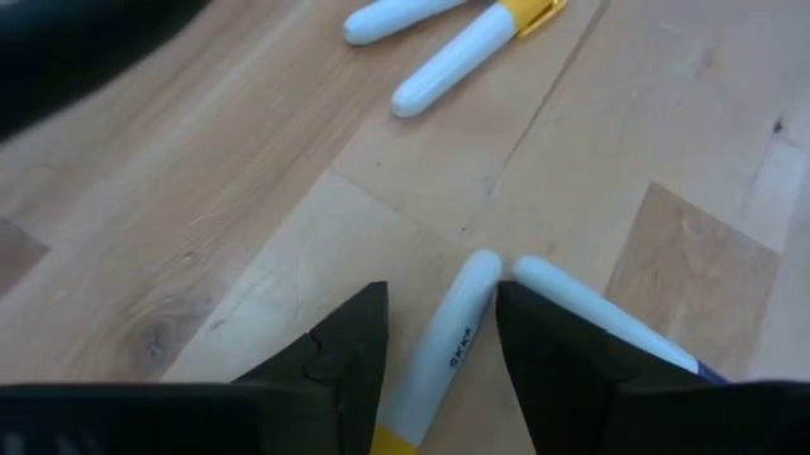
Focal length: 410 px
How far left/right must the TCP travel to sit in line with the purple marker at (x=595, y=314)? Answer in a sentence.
Measured sideways from the fingers, the position of the purple marker at (x=595, y=314) is 29 millimetres right.
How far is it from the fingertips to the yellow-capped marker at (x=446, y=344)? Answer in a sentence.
From the end effector fingertips to the yellow-capped marker at (x=446, y=344) it is 24 millimetres.
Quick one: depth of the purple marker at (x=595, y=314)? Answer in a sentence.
In this image, the depth of the purple marker at (x=595, y=314) is roughly 86 millimetres.
